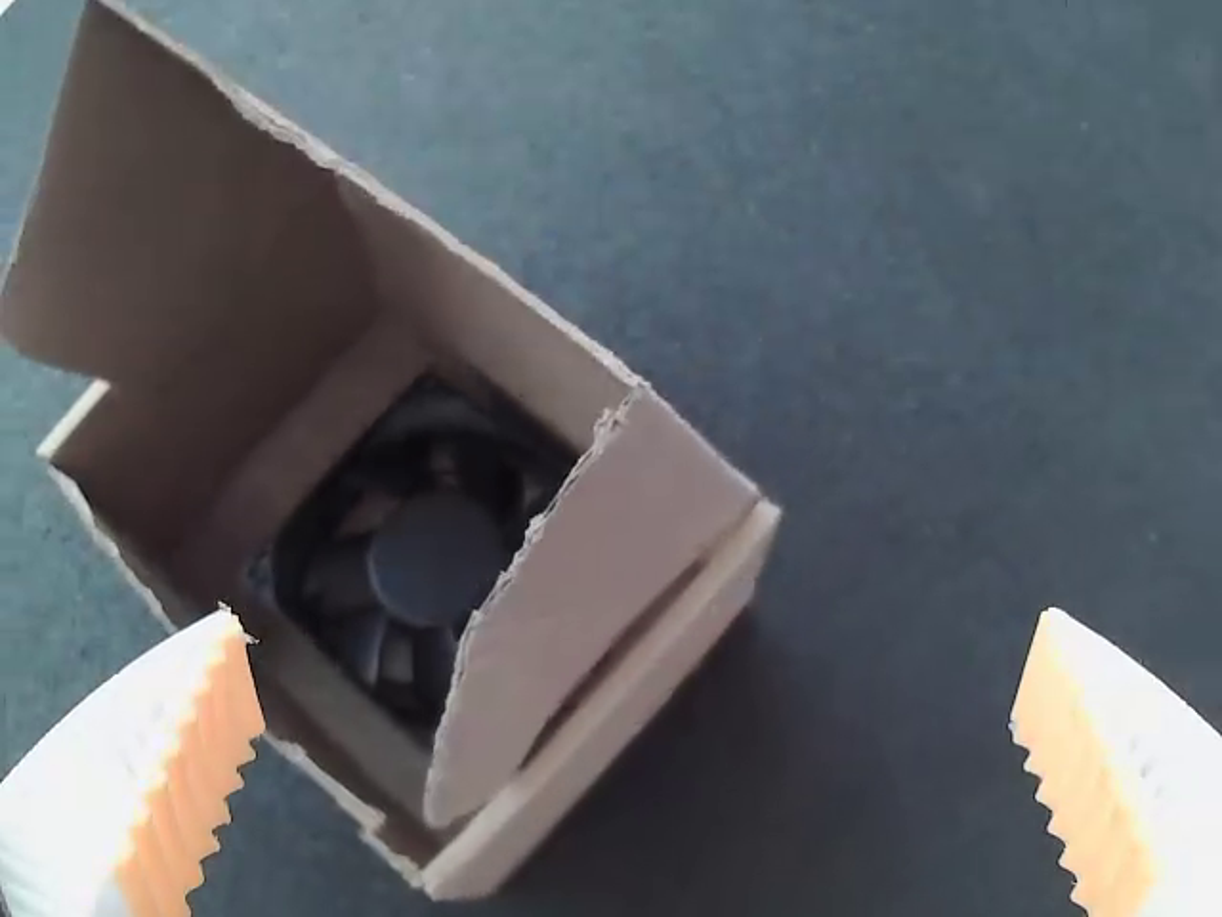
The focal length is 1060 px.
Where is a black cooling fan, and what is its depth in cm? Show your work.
Pixel: (384, 564)
Edge pixels: (333, 656), (530, 421)
Apparent size = √((530 - 333)² + (656 - 421)²) = 307 px
Actual size ≈ 10.1 cm
Distance from the camera = focal length × actual size / apparent size = 1060 × 10.1 / 307 = 34.9 cm
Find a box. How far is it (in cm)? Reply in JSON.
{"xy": [249, 295], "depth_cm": 29.7}
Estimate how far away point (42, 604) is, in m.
0.34
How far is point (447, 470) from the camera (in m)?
0.34
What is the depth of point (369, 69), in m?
0.43
